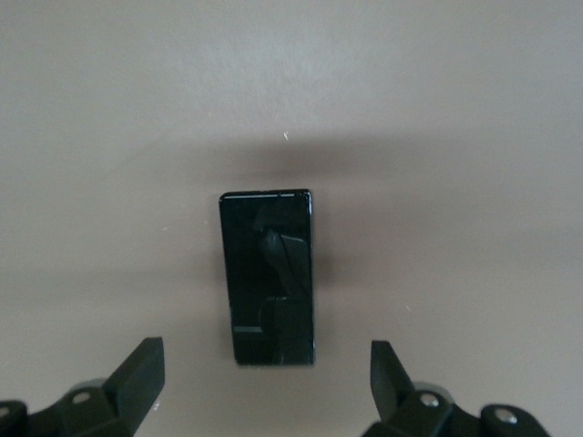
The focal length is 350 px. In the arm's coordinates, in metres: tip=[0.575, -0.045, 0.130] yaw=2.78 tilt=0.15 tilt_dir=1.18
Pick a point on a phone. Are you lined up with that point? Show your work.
Phone: at (266, 225)
Where the gripper would land: (278, 258)
Offset right in the image: about -0.009 m
Offset up in the image: about 0.027 m
Image right, in the arm's axes = (cos(yaw), sin(yaw)) = (cos(2.78), sin(2.78)) = (-0.935, 0.354)
Image up, in the arm's axes = (-sin(yaw), cos(yaw)) = (-0.354, -0.935)
Move = offset right * image right + offset up * image up = -0.009 * (-0.935, 0.354) + 0.027 * (-0.354, -0.935) = (-0.001, -0.028) m
Target = tip + move = (0.575, -0.045) + (-0.001, -0.028) = (0.574, -0.073) m
Length of the move = sqrt((-0.001)^2 + (-0.028)^2) = 0.028 m
Lined up (within 0.02 m)? 0.028 >= 0.02, so no
